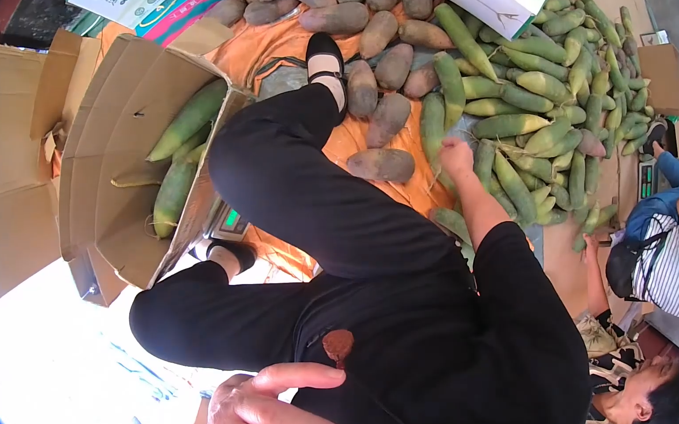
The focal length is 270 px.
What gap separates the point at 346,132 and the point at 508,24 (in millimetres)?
488

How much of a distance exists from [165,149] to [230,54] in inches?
13.13

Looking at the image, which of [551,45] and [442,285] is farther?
[551,45]

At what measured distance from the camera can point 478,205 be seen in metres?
0.381

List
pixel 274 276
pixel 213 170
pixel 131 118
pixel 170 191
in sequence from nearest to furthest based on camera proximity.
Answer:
1. pixel 213 170
2. pixel 131 118
3. pixel 170 191
4. pixel 274 276

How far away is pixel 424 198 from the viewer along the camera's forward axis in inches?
27.37

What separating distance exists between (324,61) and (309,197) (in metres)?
0.422

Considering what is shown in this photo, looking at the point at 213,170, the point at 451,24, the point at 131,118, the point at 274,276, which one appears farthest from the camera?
the point at 274,276

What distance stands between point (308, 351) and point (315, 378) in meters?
0.249

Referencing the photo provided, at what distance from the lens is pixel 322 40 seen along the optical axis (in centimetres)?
56.5

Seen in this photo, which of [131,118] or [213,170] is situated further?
[131,118]

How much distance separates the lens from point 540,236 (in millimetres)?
754

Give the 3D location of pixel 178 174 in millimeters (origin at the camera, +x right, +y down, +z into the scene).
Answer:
(-280, -61, 406)

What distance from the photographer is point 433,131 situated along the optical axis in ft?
1.997

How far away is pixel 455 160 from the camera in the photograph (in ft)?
1.584

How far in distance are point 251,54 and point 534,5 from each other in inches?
26.22

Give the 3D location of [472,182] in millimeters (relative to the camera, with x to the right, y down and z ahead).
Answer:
(229, -50, 424)

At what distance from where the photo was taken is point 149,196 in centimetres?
47.1

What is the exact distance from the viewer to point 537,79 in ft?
1.515

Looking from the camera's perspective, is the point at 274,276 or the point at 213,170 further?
the point at 274,276

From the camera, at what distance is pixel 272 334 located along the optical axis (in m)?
0.386

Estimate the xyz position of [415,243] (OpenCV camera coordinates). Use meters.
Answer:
(0.100, 0.043, 0.349)

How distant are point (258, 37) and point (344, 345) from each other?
68.9 cm
